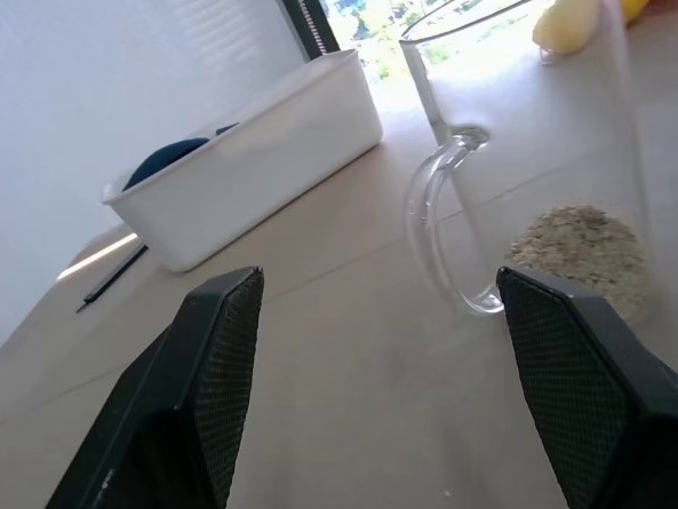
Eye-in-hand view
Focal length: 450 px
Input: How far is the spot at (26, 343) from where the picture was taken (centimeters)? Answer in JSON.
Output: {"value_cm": 42.3}
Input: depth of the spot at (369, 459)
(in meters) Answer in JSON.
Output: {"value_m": 0.151}
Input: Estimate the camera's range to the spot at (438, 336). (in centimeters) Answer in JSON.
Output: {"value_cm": 18.1}
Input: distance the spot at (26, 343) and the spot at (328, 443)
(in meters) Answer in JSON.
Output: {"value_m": 0.392}
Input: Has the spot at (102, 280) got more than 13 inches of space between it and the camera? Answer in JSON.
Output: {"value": true}
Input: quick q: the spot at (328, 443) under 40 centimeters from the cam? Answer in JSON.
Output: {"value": true}
